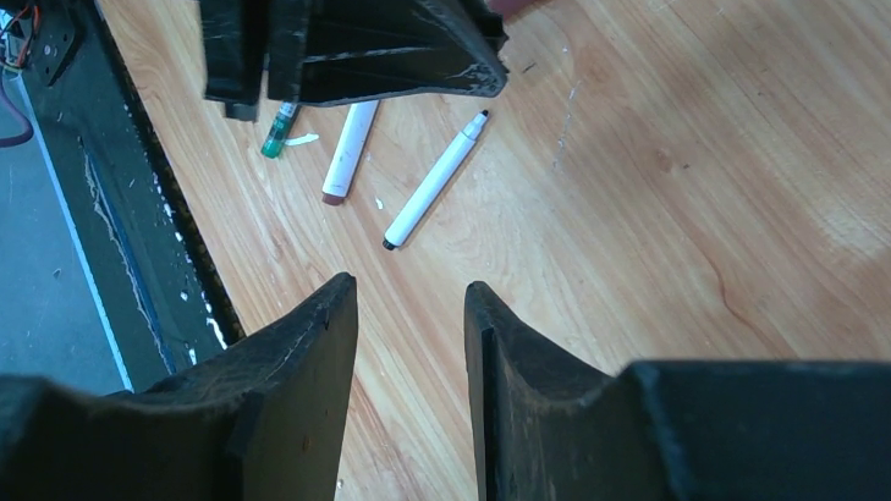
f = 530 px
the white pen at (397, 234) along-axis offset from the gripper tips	8.4 centimetres
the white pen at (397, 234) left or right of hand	left
